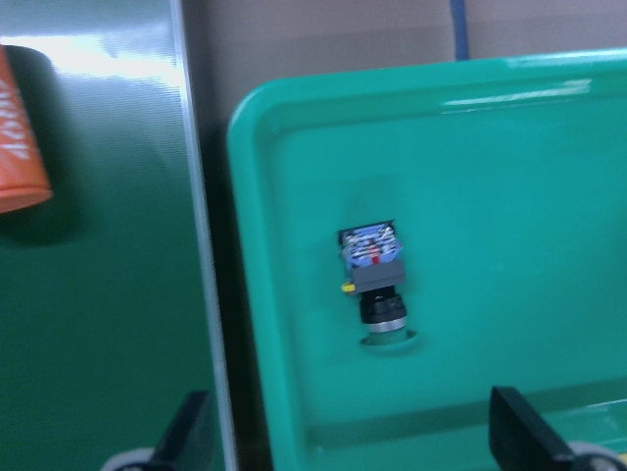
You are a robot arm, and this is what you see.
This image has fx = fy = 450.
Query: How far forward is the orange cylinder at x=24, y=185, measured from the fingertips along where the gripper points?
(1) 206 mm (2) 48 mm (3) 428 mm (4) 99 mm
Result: (2)
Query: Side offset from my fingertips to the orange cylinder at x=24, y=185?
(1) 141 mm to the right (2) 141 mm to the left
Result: (2)
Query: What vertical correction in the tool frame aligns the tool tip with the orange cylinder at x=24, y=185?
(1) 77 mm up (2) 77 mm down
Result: (1)
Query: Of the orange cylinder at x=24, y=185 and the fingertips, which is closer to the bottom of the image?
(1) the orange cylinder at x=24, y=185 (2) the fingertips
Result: (2)
